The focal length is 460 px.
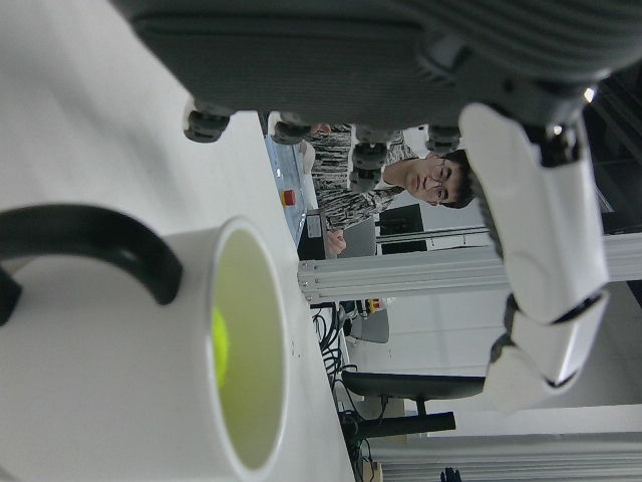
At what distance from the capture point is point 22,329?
0.155 metres

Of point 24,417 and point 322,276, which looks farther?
point 322,276

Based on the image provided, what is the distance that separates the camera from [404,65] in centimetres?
9.8

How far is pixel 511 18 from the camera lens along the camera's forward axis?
0.074 m

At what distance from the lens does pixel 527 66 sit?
8.1 centimetres

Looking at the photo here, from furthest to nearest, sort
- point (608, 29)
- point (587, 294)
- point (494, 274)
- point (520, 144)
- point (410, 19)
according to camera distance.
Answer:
point (494, 274) > point (587, 294) > point (520, 144) > point (410, 19) > point (608, 29)

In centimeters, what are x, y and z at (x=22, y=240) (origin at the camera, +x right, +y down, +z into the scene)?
(-7.6, 0.0, 11.7)

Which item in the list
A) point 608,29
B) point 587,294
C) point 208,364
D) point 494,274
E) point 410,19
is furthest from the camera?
point 494,274

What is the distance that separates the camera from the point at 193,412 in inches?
5.87

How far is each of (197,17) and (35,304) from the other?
11.9 cm

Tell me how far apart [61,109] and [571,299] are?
0.852 feet

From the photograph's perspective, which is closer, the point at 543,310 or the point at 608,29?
the point at 608,29

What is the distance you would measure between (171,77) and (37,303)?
0.256 meters

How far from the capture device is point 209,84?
0.105 m

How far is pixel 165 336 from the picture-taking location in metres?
0.151

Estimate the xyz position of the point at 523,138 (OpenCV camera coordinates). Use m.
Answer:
(0.049, -0.025, 0.114)

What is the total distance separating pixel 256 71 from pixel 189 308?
0.275ft

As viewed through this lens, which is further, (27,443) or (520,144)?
(27,443)

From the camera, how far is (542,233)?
14.0 cm

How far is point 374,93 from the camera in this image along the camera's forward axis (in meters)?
0.106

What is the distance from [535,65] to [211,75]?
2.58 inches

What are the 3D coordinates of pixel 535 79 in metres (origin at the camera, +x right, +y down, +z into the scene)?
(0.042, -0.031, 0.091)
